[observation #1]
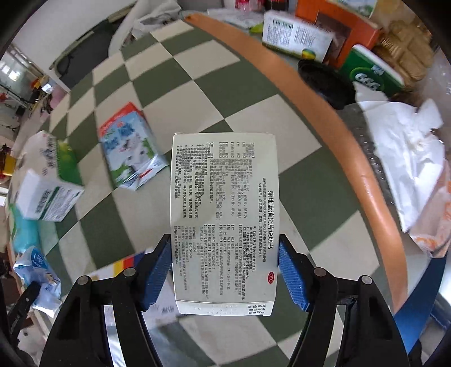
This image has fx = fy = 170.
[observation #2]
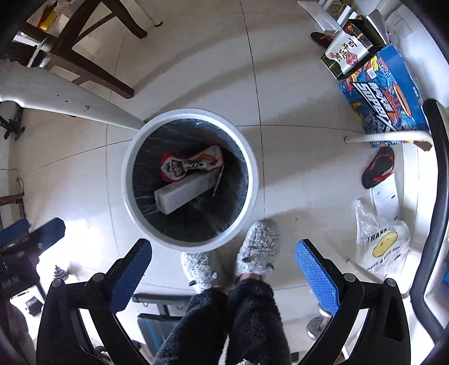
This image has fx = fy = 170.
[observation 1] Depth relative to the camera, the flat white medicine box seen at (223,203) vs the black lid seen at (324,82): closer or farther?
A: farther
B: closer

B

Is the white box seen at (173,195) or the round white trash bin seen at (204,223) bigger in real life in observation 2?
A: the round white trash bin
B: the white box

A

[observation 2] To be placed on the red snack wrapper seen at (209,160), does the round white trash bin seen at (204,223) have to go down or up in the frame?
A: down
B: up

B

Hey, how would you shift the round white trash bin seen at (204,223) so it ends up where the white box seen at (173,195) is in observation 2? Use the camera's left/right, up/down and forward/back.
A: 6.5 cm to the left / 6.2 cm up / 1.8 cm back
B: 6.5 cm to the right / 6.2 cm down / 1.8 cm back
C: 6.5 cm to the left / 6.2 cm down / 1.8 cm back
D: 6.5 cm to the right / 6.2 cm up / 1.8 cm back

A

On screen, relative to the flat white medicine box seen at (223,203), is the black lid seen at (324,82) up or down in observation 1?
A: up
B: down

A

